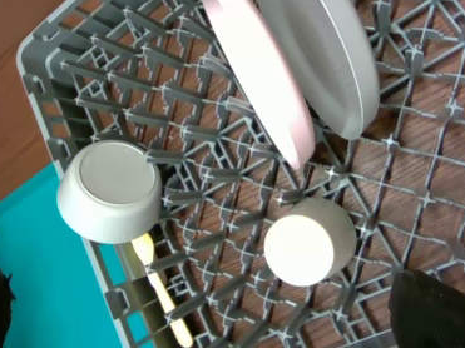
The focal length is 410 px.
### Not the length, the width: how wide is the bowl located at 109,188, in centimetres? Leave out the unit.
10.8

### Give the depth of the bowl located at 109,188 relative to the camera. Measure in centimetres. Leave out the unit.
42.0

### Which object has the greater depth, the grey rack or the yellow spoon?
yellow spoon

